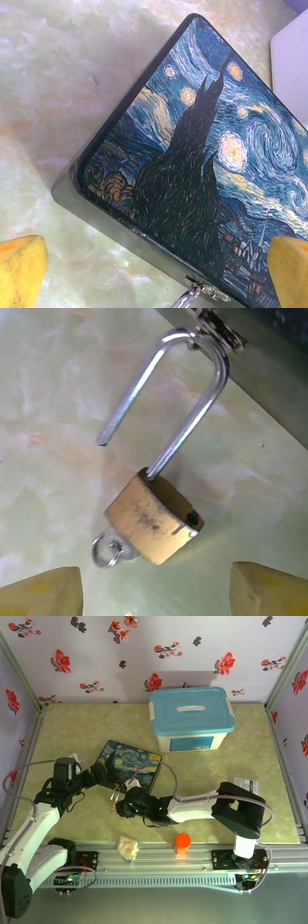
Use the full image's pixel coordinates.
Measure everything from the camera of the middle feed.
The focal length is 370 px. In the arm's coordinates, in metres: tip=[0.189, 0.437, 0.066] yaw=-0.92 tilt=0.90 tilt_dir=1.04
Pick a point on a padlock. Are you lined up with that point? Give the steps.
Padlock: pixel (151, 517)
Spot straight below the gripper: (214, 581)
Offset right in the image ≈ -0.014 m
Offset up in the image ≈ 0.022 m
Image right, in the arm's axes = (cos(yaw), sin(yaw)) = (cos(-0.92), sin(-0.92)) = (0.606, -0.796)
Image up, in the arm's axes = (-sin(yaw), cos(yaw)) = (0.796, 0.606)
Move = offset right · image right + offset up · image up = -0.014 · (0.606, -0.796) + 0.022 · (0.796, 0.606) = (0.009, 0.024) m
Goal = tip + move = (0.189, 0.437) + (0.009, 0.024) = (0.198, 0.461) m
Distance to move = √(0.009² + 0.024²) = 0.026 m
Lined up (within 0.02 m)? 0.026 ≥ 0.02, so no
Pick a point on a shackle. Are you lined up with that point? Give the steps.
Shackle: pixel (198, 407)
Spot straight below the gripper: (214, 581)
Offset right in the image ≈ 0.012 m, ignoring height (the point only appears left of the landing spot because of the viewpoint)
Offset up in the image ≈ 0.051 m
Image right, in the arm's axes = (cos(yaw), sin(yaw)) = (cos(-0.92), sin(-0.92)) = (0.606, -0.796)
Image up, in the arm's axes = (-sin(yaw), cos(yaw)) = (0.796, 0.606)
Move = offset right · image right + offset up · image up = 0.012 · (0.606, -0.796) + 0.051 · (0.796, 0.606) = (0.048, 0.021) m
Goal = tip + move = (0.189, 0.437) + (0.048, 0.021) = (0.237, 0.458) m
Distance to move = √(0.048² + 0.021²) = 0.052 m
Lined up (within 0.02 m)? 0.052 ≥ 0.02, so no
